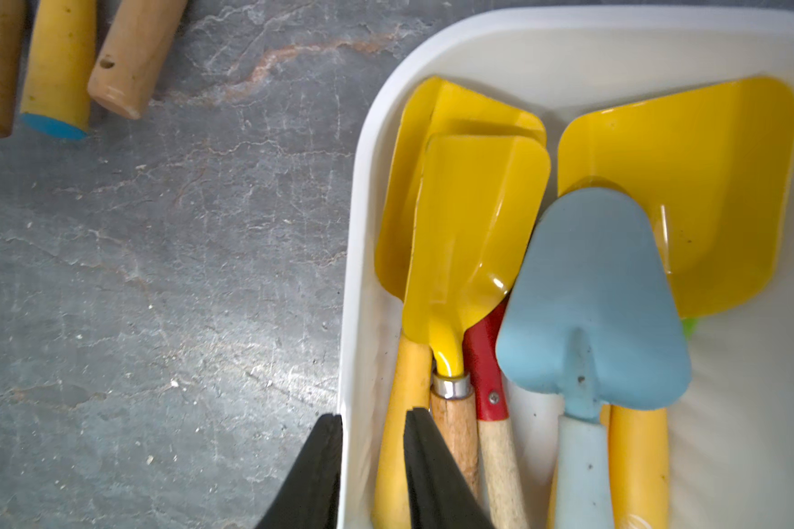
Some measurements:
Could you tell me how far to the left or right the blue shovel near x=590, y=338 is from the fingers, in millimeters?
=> 99 millimeters right
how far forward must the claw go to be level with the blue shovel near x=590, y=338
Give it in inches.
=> 2.0 inches
